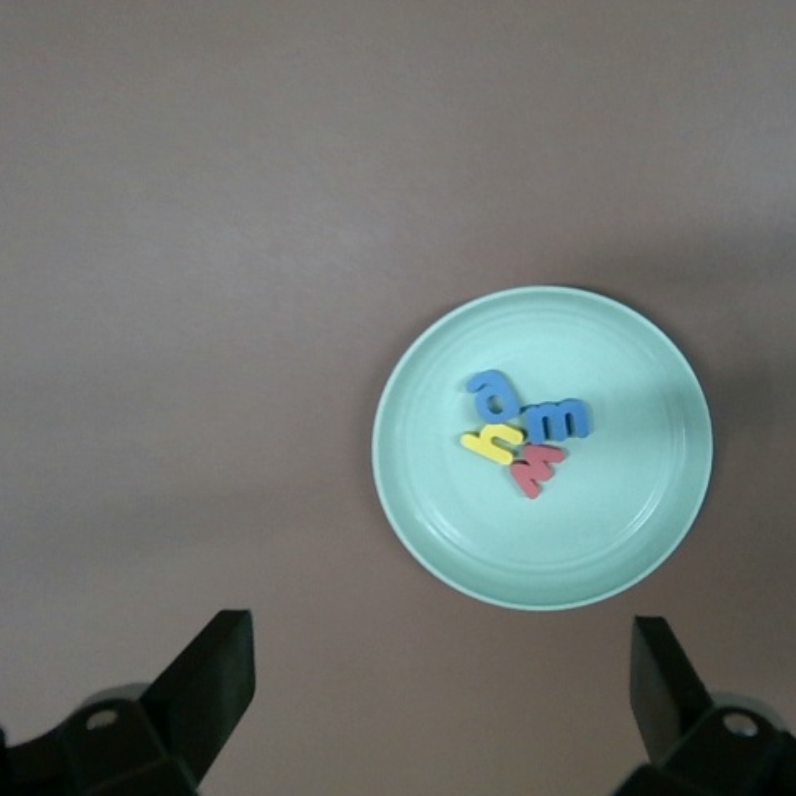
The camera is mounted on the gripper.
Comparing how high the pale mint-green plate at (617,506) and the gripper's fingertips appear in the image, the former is higher.
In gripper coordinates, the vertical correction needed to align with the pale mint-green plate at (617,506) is 24 mm down.
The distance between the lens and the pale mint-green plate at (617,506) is 407 mm.
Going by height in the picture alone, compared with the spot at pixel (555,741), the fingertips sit higher.
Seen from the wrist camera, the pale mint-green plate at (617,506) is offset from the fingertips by 94 mm to the right.
